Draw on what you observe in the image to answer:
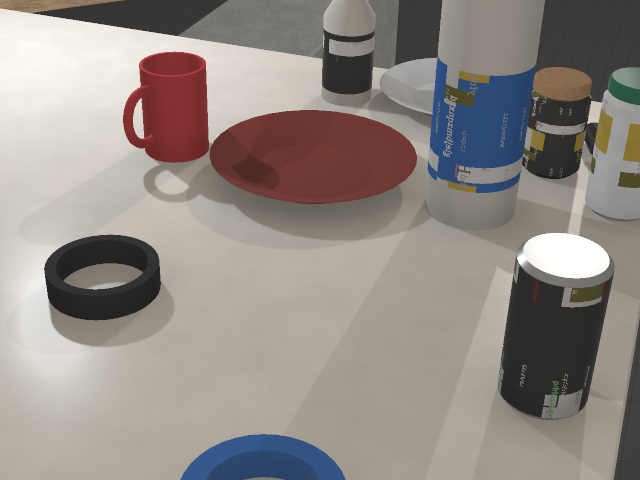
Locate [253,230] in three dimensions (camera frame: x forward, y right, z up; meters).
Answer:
(0.951, -0.062, 0.009)

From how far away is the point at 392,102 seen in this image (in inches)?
47.68

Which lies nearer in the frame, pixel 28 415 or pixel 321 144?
pixel 28 415

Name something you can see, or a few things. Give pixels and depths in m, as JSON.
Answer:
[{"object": "plate", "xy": [313, 156], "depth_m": 1.076}, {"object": "can", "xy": [554, 324], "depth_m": 0.688}]

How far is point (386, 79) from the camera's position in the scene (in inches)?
48.16

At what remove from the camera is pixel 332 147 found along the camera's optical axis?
3.593 ft

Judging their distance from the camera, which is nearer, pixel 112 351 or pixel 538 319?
pixel 538 319

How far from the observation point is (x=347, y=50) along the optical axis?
3.814ft

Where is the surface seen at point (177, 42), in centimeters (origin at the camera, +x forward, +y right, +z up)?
(136.3, -19.0, 26.3)

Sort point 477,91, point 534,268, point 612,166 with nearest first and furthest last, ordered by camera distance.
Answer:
1. point 534,268
2. point 477,91
3. point 612,166

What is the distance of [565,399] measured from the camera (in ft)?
2.37

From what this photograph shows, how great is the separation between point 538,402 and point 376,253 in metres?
0.25

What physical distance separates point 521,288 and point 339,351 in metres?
0.17

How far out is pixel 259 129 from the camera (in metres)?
1.10

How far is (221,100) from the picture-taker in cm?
120.4

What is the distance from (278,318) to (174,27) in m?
2.88

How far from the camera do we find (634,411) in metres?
1.88

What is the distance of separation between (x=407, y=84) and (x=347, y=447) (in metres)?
0.63
